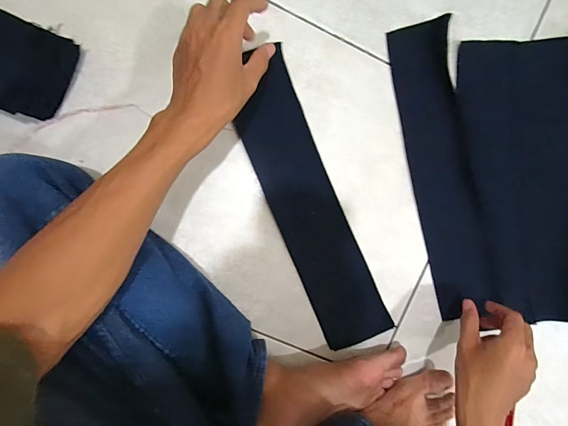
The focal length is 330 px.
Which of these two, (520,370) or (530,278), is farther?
(530,278)

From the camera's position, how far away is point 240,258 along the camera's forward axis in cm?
43.1

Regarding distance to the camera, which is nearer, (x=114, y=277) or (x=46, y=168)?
(x=114, y=277)

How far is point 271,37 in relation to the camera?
0.413 meters

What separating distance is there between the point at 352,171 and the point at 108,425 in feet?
1.226

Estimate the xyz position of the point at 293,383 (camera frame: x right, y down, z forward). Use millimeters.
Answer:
(12, 210, 403)

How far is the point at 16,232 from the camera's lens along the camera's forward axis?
1.011ft

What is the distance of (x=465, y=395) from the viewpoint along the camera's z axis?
346 mm

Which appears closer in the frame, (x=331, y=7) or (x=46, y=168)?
(x=46, y=168)

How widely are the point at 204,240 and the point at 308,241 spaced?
0.446ft

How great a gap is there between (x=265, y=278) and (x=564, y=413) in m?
0.492

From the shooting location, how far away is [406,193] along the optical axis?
435 mm

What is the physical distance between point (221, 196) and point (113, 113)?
0.542ft

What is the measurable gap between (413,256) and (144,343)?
1.129ft

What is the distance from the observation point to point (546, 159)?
0.433 m

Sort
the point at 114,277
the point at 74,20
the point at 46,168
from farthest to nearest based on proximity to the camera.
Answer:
the point at 74,20 → the point at 46,168 → the point at 114,277

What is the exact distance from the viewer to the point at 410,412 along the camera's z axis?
417 millimetres

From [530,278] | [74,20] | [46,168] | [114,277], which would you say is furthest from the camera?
[530,278]

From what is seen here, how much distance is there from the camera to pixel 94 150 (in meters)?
0.412

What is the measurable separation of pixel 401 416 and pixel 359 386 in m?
0.076

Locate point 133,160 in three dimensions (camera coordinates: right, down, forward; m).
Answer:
(-0.131, -0.047, 0.296)

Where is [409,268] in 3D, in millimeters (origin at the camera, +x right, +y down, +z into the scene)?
(174, 77, 443)

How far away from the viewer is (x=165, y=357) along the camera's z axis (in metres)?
0.353
